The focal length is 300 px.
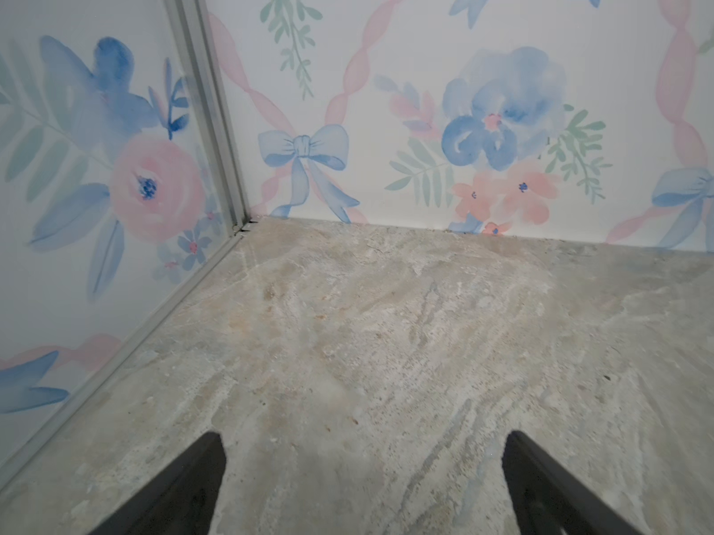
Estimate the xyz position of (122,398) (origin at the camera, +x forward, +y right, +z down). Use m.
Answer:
(0.242, -0.186, 0.098)

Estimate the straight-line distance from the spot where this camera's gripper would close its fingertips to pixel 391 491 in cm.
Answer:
11.8

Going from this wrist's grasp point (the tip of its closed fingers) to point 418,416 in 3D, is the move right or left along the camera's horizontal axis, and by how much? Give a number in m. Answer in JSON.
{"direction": "right", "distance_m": 0.043}

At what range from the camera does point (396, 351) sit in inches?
10.52

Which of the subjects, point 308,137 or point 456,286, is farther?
point 308,137

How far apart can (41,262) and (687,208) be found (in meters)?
0.745

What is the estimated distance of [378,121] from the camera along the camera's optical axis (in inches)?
16.65

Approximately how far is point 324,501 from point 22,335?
0.883ft

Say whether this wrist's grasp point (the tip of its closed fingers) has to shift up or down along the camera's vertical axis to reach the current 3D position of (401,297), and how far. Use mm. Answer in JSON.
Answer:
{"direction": "up", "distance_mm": 21}

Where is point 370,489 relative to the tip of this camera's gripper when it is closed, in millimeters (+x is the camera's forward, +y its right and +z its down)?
(89, 6, 77)

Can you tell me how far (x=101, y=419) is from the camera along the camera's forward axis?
0.753 feet

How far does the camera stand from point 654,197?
408mm

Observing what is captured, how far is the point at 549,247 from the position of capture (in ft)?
1.288

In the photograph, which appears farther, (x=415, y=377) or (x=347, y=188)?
(x=347, y=188)

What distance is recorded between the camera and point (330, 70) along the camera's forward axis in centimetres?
40.3

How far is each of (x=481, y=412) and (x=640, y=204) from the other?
411 millimetres

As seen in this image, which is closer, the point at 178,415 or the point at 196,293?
the point at 178,415

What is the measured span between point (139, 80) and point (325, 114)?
21.4 cm

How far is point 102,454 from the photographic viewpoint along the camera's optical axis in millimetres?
208

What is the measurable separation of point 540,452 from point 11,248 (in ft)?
1.196

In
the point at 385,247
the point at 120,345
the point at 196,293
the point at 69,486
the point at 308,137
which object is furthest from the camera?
the point at 308,137

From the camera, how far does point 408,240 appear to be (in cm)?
41.8

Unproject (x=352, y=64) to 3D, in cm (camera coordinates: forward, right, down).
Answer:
(39.5, -0.5, -24.7)

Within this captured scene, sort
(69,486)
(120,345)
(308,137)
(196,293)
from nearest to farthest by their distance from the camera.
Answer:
(69,486)
(120,345)
(196,293)
(308,137)

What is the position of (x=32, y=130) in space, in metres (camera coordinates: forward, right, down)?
(0.250, -0.260, -0.104)

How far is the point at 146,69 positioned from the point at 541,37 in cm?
45.0

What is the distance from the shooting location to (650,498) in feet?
0.567
